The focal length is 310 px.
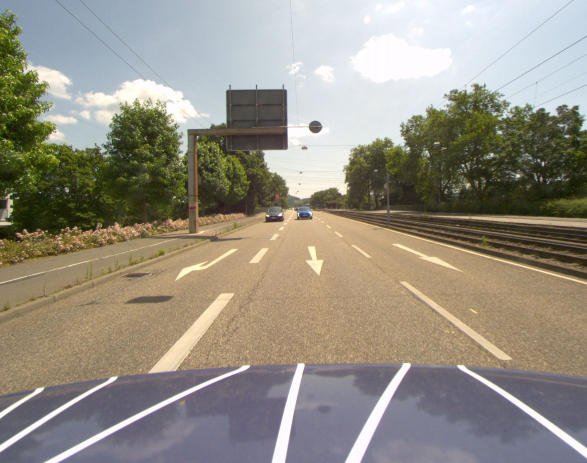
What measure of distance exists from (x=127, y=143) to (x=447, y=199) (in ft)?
157

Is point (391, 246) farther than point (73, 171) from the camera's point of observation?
No

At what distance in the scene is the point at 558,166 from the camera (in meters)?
31.5

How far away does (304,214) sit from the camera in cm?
3466

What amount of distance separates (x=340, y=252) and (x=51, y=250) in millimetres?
9259

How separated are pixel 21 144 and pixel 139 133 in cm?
924

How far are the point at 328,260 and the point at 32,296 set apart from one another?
6.77 metres

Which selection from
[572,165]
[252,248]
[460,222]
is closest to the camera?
[252,248]

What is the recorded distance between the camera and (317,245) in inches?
503

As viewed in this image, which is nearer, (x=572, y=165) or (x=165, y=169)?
(x=165, y=169)

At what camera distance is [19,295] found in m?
6.15

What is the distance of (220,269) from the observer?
8.69 metres

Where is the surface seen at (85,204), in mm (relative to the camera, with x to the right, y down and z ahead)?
(-20269, -2706, 30968)

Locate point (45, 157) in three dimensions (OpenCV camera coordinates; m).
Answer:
(-7.78, -2.36, 9.88)

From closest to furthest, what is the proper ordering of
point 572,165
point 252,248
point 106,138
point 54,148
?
point 54,148, point 252,248, point 106,138, point 572,165

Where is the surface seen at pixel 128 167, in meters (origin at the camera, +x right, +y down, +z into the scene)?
(-9.03, -3.56, 17.20)

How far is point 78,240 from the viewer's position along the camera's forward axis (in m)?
11.3

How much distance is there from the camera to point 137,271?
27.8ft

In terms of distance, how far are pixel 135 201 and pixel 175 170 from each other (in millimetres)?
3272

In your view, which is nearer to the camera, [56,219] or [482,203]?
[56,219]

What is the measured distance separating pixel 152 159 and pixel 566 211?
107 ft

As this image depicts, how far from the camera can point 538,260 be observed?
8.45m

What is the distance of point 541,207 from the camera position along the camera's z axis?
2827cm
